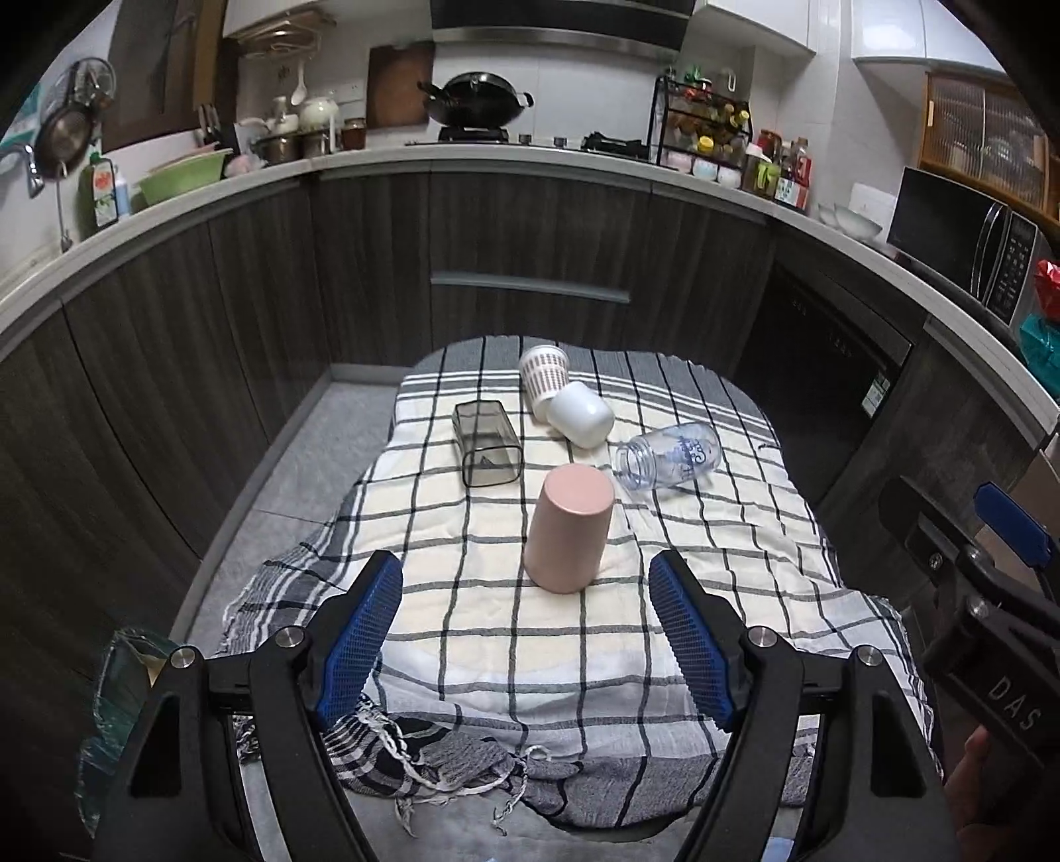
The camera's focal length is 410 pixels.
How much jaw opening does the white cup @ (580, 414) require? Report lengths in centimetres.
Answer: 8.1 cm
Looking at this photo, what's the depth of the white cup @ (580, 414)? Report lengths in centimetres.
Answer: 48.5 cm
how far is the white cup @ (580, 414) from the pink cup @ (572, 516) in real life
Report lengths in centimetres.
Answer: 20.6 cm
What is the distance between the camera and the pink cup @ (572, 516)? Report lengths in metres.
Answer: 0.304 m
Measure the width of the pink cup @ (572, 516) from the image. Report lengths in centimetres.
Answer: 6.3 cm
